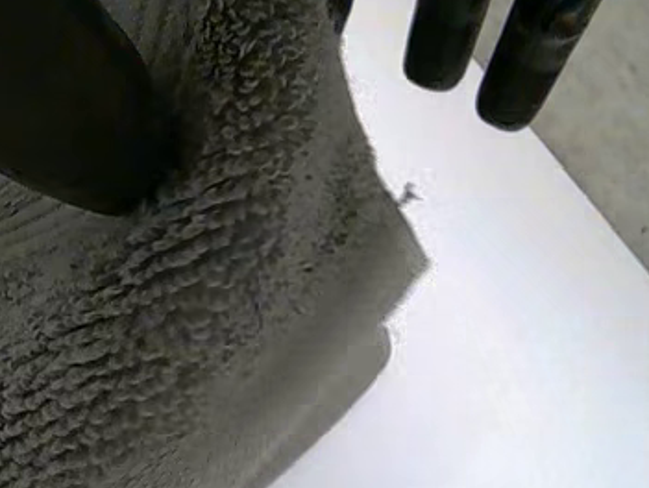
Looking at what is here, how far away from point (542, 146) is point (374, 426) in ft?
1.149

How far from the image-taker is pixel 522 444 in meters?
0.436

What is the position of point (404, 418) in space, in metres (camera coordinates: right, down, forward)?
(0.042, 0.093, 0.393)

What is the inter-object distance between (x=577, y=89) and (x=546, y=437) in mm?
305

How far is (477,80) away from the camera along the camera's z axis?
63.9 cm

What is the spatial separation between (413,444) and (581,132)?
353 mm

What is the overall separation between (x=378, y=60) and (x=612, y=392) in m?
0.288

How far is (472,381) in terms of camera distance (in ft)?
1.443

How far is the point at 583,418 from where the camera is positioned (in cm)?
48.2

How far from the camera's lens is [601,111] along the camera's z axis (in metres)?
0.622

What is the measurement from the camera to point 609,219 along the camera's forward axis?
0.638m

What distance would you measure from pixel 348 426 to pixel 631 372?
26.6 centimetres

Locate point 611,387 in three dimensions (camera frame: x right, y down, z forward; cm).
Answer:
(19.2, 9.8, 51.8)

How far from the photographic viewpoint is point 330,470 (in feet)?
1.136

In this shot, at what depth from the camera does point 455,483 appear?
391mm

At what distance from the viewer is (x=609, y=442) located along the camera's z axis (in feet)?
1.586

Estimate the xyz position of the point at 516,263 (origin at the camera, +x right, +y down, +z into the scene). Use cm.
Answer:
(13.2, 1.4, 53.1)
